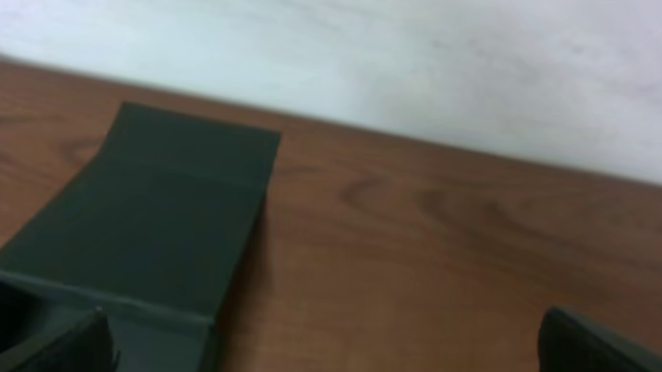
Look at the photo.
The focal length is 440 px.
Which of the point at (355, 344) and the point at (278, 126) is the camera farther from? The point at (278, 126)
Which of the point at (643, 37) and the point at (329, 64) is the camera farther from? The point at (329, 64)
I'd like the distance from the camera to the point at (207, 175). 49.9 cm
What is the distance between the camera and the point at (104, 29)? 50.3 cm
